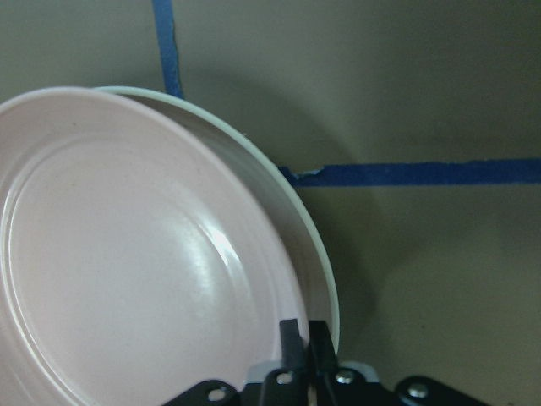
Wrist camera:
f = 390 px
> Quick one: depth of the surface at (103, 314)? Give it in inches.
~7.9 inches
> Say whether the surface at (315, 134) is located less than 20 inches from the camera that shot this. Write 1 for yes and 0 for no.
1
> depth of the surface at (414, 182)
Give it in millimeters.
~169 millimeters
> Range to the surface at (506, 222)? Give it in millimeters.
~161 millimeters
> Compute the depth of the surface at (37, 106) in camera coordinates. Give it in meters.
~0.167 meters
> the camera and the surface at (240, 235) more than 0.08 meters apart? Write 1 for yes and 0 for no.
1
